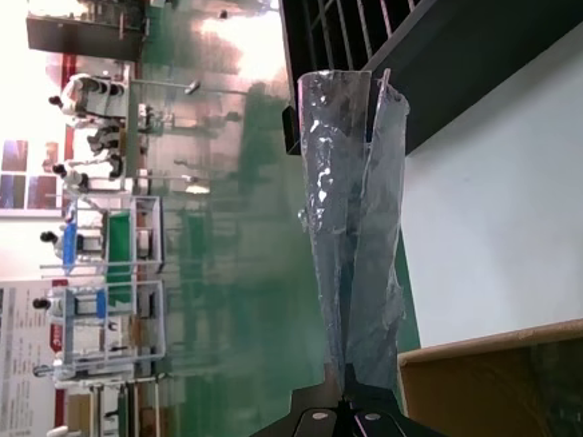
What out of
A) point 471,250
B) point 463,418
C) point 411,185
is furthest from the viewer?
point 411,185

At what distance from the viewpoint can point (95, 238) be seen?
249.78 inches

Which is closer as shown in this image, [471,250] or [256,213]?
[471,250]

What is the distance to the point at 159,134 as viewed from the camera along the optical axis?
679.0cm

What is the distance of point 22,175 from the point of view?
672.4 centimetres

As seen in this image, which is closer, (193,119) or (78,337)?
(193,119)

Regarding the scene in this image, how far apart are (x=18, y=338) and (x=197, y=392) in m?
2.706

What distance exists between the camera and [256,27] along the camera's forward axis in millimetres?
3801

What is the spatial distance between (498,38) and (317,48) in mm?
245

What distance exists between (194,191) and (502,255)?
16.261ft

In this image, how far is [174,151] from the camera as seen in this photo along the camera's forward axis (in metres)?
6.103

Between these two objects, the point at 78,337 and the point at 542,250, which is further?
the point at 78,337

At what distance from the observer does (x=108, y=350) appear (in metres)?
6.279

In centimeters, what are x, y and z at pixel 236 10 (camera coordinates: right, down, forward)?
(-45.2, -170.8, 422.8)

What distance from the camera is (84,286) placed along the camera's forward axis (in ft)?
20.807

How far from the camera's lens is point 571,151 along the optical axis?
44.3 centimetres

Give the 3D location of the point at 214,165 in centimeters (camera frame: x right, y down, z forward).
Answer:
(-67.9, -48.1, 470.5)

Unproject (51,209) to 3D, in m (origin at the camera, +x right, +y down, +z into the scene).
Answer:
(-3.008, -0.126, 6.741)

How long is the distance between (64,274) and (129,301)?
0.897 m

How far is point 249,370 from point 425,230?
3.397 meters

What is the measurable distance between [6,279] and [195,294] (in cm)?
284.1

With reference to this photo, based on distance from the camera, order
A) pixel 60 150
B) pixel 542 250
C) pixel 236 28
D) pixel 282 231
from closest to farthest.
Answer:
pixel 542 250 < pixel 282 231 < pixel 236 28 < pixel 60 150

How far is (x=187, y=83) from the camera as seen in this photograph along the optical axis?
18.143ft
